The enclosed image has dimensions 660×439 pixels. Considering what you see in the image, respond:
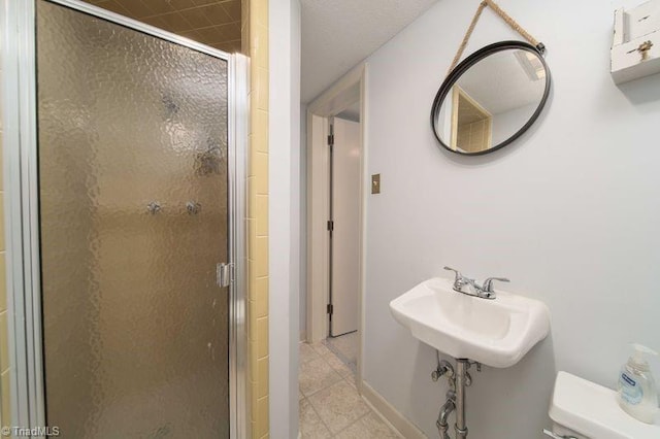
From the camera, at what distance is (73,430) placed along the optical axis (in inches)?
27.7

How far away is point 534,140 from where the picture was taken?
28.7 inches

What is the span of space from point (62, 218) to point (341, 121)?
1846 mm

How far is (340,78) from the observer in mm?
1555

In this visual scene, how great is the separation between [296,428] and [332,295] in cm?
105

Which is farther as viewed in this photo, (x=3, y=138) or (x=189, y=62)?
(x=189, y=62)

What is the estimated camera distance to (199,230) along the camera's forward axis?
34.7 inches

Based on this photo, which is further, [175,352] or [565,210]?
[175,352]

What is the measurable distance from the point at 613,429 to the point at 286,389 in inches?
37.6

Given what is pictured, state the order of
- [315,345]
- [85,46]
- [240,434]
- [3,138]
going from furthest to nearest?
[315,345] > [240,434] > [85,46] > [3,138]

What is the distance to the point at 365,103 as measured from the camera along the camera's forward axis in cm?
136

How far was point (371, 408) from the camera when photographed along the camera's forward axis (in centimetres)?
130

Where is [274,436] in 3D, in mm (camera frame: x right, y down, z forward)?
(-232, 912, 907)

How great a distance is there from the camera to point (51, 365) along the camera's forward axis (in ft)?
2.17

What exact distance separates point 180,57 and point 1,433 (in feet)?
4.14

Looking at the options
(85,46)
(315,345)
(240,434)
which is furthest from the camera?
(315,345)

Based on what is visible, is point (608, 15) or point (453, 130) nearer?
point (608, 15)

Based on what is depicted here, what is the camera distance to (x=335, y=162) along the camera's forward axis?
1958 mm

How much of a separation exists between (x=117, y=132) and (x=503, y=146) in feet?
4.51

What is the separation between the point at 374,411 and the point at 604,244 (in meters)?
1.36

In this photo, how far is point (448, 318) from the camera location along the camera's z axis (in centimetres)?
88

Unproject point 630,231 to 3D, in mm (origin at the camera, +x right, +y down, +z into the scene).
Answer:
(796, 31, 572)

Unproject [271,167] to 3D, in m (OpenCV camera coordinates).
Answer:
(-0.23, -0.21, 0.87)
